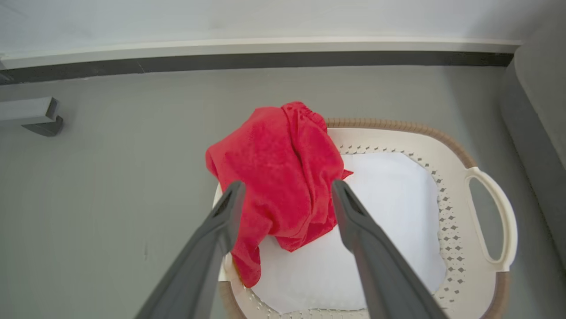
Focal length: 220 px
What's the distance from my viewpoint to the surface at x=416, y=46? That's 45.9 cm.
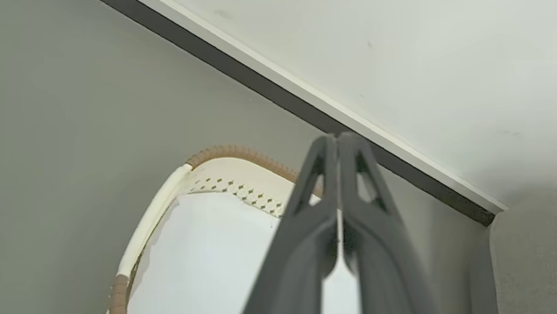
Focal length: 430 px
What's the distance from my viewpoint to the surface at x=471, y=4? That's 54.3 cm.
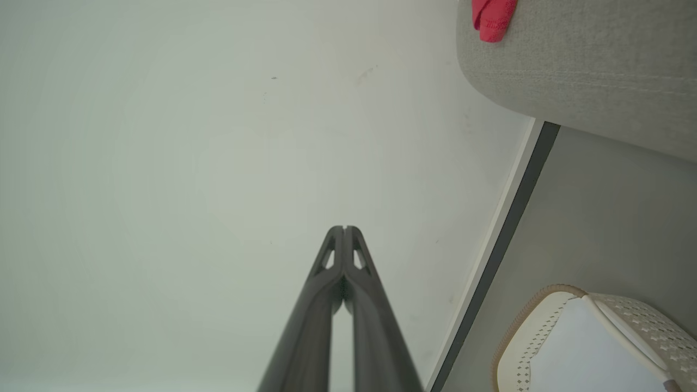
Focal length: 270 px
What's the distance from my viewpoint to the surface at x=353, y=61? That's 48.3 cm.
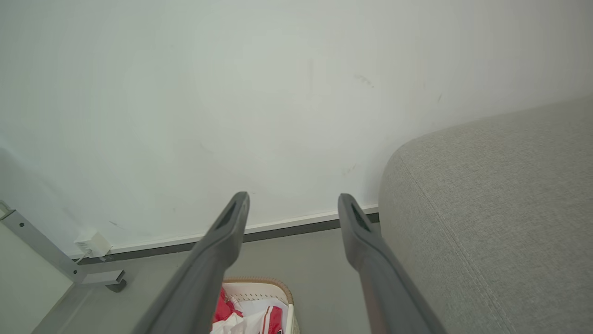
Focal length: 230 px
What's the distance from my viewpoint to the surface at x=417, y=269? That's 29.3 cm.
